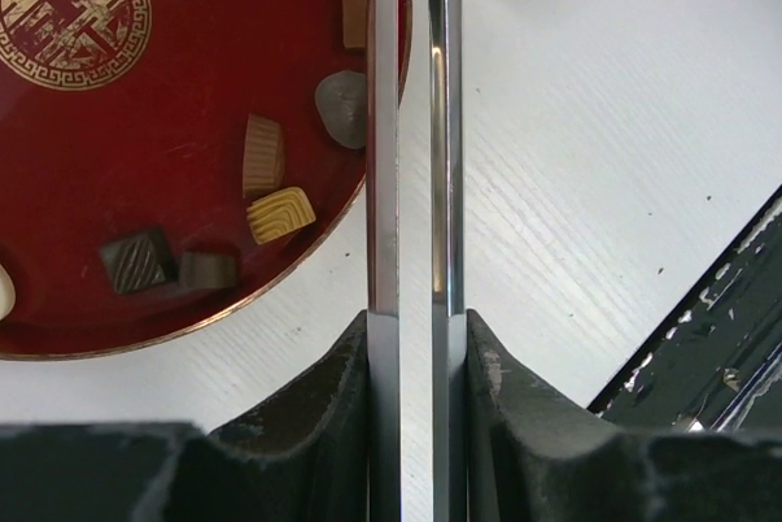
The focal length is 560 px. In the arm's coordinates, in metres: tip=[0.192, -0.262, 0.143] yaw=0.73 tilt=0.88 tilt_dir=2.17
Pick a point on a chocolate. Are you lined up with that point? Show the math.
Chocolate: at (140, 266)
Spot straight below the gripper: (419, 320)
Gap right in the image ~ -0.105 m
Gap up in the image ~ 0.010 m
Image right, in the arm's axes = (cos(yaw), sin(yaw)) = (cos(0.73), sin(0.73)) = (0.745, 0.667)
Image up, in the arm's axes = (-sin(yaw), cos(yaw)) = (-0.667, 0.745)
Move = gap right * image right + gap up * image up = -0.105 * (0.745, 0.667) + 0.010 * (-0.667, 0.745) = (-0.085, -0.063) m
New position = tip + move = (0.192, -0.262) + (-0.085, -0.063) = (0.107, -0.325) m
Distance to move = sqrt((-0.085)**2 + (-0.063)**2) = 0.106 m
Lined up (within 0.02 m)? 0.106 >= 0.02, so no
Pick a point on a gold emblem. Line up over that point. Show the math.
Gold emblem: at (64, 0)
Spot straight below the gripper: (419, 320)
Gap right in the image ~ -0.140 m
Gap up in the image ~ 0.129 m
Image right, in the arm's axes = (cos(yaw), sin(yaw)) = (cos(0.73), sin(0.73)) = (0.745, 0.667)
Image up, in the arm's axes = (-sin(yaw), cos(yaw)) = (-0.667, 0.745)
Move = gap right * image right + gap up * image up = -0.140 * (0.745, 0.667) + 0.129 * (-0.667, 0.745) = (-0.190, 0.003) m
New position = tip + move = (0.192, -0.262) + (-0.190, 0.003) = (0.002, -0.259) m
Distance to move = sqrt((-0.190)**2 + 0.003**2) = 0.190 m
Lined up before the move (within 0.02 m)? 0.190 >= 0.02, so no
